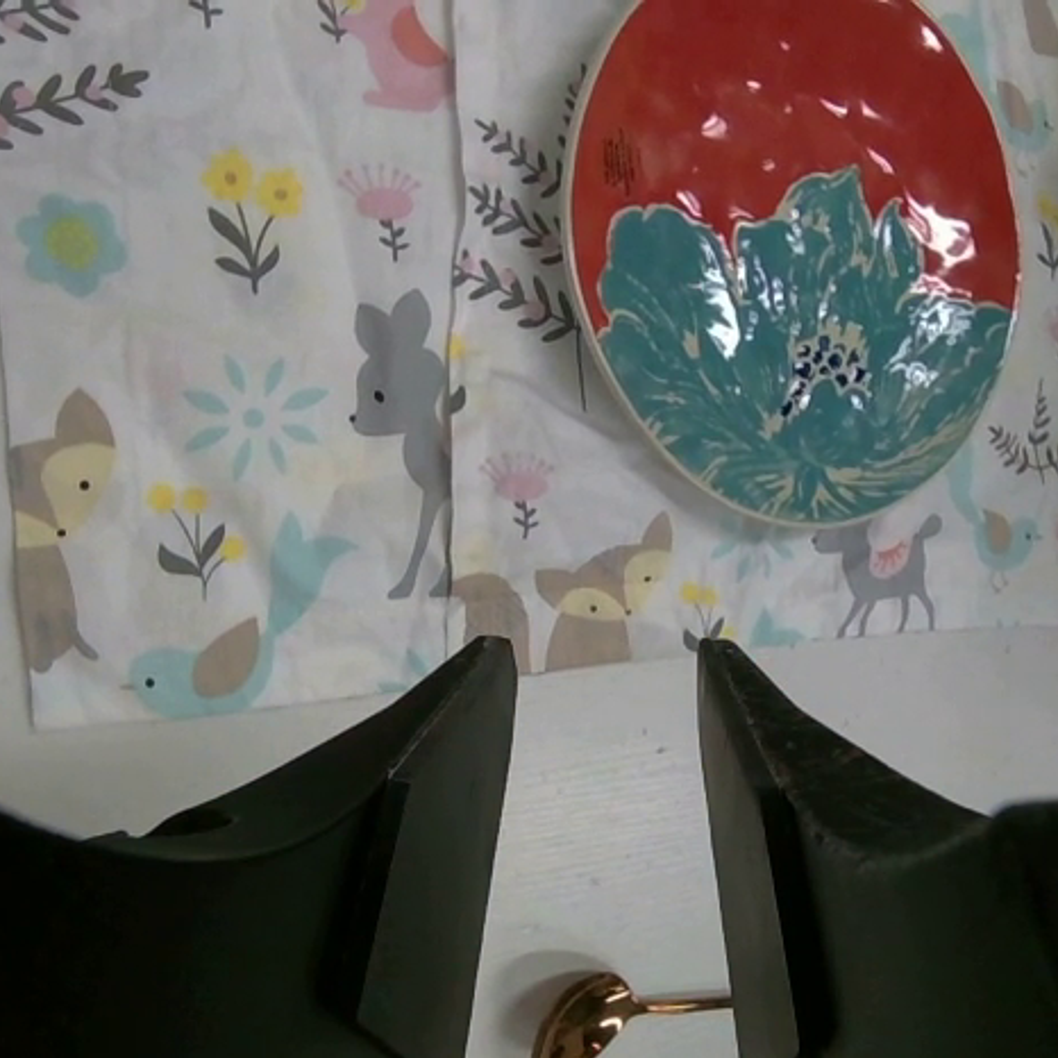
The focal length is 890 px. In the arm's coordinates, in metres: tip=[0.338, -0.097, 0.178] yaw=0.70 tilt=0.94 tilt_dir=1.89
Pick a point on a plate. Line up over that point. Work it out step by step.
Plate: at (793, 225)
Where the gripper would land: (395, 588)
Gap right in the picture ≈ 0.154 m
Gap up in the picture ≈ 0.137 m
Picture right, in the arm's axes = (cos(yaw), sin(yaw)) = (cos(0.70), sin(0.70)) = (0.765, 0.644)
Picture up, in the arm's axes = (-sin(yaw), cos(yaw)) = (-0.644, 0.765)
Move = gap right * picture right + gap up * picture up = 0.154 * (0.765, 0.644) + 0.137 * (-0.644, 0.765) = (0.030, 0.204) m
Goal = tip + move = (0.338, -0.097) + (0.030, 0.204) = (0.368, 0.107) m
Length of the move = sqrt(0.030^2 + 0.204^2) = 0.206 m
Lined up to begin with (within 0.02 m)? 0.206 >= 0.02, so no
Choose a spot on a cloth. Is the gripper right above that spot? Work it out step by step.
Cloth: at (591, 557)
Where the gripper would land: (395, 588)
Gap right in the picture ≈ 0.071 m
Gap up in the picture ≈ 0.008 m
Picture right, in the arm's axes = (cos(yaw), sin(yaw)) = (cos(0.70), sin(0.70)) = (0.765, 0.644)
Picture up, in the arm's axes = (-sin(yaw), cos(yaw)) = (-0.644, 0.765)
Move = gap right * picture right + gap up * picture up = 0.071 * (0.765, 0.644) + 0.008 * (-0.644, 0.765) = (0.049, 0.052) m
Goal = tip + move = (0.338, -0.097) + (0.049, 0.052) = (0.387, -0.045) m
Length of the move = sqrt(0.049^2 + 0.052^2) = 0.071 m
Lined up (within 0.02 m)? 0.071 >= 0.02, so no
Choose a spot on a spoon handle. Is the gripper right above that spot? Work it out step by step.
Spoon handle: at (711, 1000)
Where the gripper would land: (395, 588)
Gap right in the picture ≈ 0.131 m
Gap up in the picture ≈ -0.182 m
Picture right, in the arm's axes = (cos(yaw), sin(yaw)) = (cos(0.70), sin(0.70)) = (0.765, 0.644)
Picture up, in the arm's axes = (-sin(yaw), cos(yaw)) = (-0.644, 0.765)
Move = gap right * picture right + gap up * picture up = 0.131 * (0.765, 0.644) + (-0.182) * (-0.644, 0.765) = (0.217, -0.055) m
Goal = tip + move = (0.338, -0.097) + (0.217, -0.055) = (0.555, -0.152) m
Length of the move = sqrt(0.217^2 + (-0.055)^2) = 0.224 m
Lined up (within 0.02 m)? 0.224 >= 0.02, so no
